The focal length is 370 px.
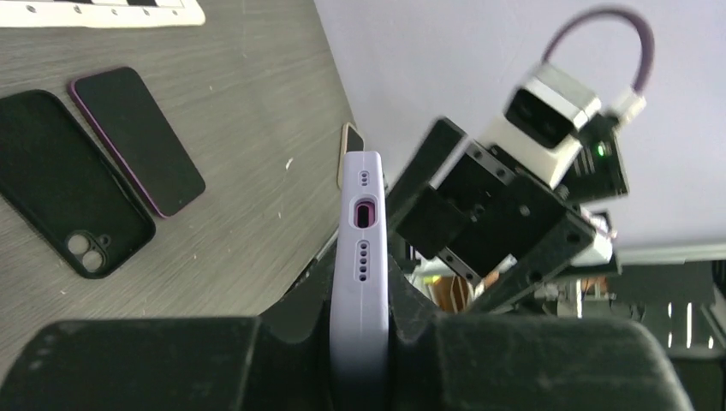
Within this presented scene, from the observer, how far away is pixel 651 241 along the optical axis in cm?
78.2

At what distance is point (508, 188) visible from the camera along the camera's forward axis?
0.799ft

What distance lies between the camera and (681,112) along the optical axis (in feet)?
2.15

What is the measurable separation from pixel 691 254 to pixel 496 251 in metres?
0.77

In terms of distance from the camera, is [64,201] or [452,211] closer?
[452,211]

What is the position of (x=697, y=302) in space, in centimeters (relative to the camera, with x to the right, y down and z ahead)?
(81.8, 23.6, 89.6)

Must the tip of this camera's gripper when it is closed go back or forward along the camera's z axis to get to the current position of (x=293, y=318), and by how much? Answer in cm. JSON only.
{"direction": "back", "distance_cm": 7.3}

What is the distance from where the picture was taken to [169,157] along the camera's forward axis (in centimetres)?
38.7

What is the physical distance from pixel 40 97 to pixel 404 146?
26.07 inches

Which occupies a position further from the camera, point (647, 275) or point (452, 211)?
point (647, 275)

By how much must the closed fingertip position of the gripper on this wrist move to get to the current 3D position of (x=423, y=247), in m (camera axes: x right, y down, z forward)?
(0.050, 0.013, 0.137)

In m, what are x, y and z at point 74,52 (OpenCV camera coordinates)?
(-0.258, -0.138, 0.328)

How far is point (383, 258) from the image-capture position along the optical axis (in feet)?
0.29

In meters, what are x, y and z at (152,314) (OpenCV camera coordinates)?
(-0.204, 0.105, 0.357)

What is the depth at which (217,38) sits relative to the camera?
1.598ft

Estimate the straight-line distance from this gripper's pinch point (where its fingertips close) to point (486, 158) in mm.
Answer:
143

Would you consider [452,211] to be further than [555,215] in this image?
Yes

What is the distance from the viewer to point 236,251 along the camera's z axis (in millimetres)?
465

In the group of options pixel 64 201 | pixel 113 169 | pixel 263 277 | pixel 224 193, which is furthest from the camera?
pixel 263 277

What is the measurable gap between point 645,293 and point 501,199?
94.6 centimetres

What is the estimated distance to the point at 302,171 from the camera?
0.62m

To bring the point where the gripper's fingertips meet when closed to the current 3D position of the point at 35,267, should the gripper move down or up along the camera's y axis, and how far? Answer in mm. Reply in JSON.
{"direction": "down", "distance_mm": 29}

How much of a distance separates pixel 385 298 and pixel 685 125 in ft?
2.75

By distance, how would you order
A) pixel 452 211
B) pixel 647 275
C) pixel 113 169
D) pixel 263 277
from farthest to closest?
pixel 647 275 → pixel 263 277 → pixel 113 169 → pixel 452 211

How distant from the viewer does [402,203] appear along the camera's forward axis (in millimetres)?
245

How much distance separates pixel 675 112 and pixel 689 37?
12.5cm

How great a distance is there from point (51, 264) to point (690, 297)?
1.23m
